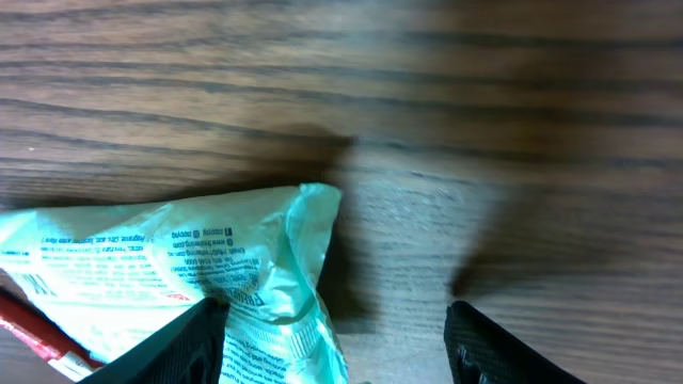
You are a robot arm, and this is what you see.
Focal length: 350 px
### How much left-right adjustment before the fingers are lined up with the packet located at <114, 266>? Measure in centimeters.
6.8 cm to the left

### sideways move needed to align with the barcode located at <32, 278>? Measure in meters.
0.105 m to the left

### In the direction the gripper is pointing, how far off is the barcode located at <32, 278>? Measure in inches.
0.9 in

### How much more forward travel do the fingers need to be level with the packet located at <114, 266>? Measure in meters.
0.013 m

